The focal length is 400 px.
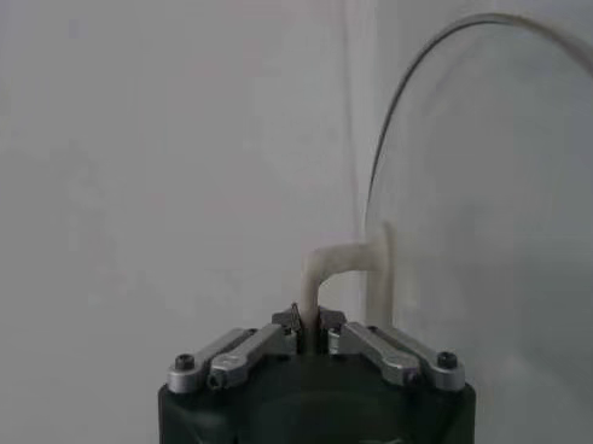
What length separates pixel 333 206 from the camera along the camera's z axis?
1.841 ft

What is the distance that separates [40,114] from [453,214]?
517 millimetres

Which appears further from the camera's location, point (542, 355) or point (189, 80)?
point (189, 80)

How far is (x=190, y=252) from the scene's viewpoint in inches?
21.16

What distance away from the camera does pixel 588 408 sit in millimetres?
177

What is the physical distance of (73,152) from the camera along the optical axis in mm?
514

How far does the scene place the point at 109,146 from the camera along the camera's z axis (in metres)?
0.521

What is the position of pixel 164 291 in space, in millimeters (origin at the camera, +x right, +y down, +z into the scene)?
(-179, 94, 533)

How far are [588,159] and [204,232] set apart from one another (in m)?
0.447

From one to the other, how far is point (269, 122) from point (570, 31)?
0.387 meters

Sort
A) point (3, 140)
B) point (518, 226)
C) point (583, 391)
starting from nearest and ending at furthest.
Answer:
point (583, 391), point (518, 226), point (3, 140)

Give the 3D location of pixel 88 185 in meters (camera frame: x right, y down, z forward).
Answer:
(-0.277, -0.049, 0.517)

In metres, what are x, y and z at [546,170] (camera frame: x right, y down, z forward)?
(0.122, -0.025, 0.197)

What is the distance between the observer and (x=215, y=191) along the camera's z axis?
1.776ft

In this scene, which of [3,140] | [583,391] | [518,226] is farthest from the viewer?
[3,140]

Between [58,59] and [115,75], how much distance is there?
75mm

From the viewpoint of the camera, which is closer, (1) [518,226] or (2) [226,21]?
(1) [518,226]

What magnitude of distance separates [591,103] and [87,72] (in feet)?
1.806

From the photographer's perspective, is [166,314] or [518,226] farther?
[166,314]

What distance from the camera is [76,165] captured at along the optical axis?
515 mm

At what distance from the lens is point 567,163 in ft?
0.601

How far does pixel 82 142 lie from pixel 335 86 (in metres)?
0.351

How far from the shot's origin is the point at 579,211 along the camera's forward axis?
17.7 centimetres
